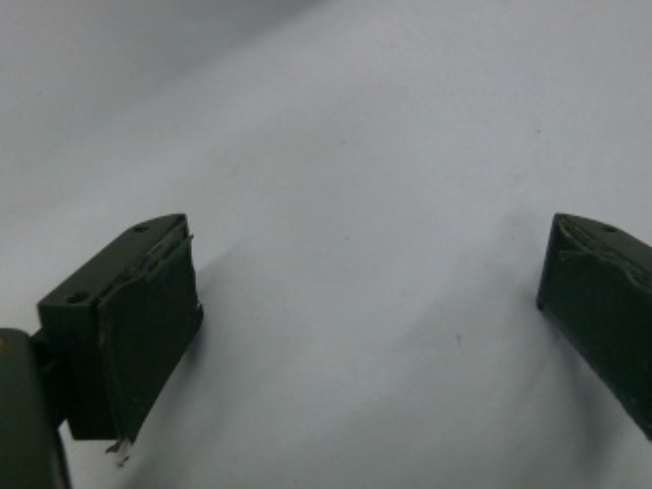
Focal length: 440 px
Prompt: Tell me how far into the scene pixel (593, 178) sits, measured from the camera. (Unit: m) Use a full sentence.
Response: The camera sees pixel (593, 178) at a depth of 0.117 m.

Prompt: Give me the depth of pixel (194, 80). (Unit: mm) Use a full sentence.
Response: The z-distance from the camera to pixel (194, 80) is 135 mm.

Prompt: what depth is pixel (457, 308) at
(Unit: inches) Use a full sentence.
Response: Along the camera's viewing axis, pixel (457, 308) is 4.0 in out.

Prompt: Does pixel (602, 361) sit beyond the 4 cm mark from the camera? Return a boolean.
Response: True

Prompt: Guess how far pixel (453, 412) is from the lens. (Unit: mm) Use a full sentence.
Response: Pixel (453, 412) appears at a camera distance of 92 mm.

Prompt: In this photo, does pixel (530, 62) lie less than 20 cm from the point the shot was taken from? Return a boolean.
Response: True

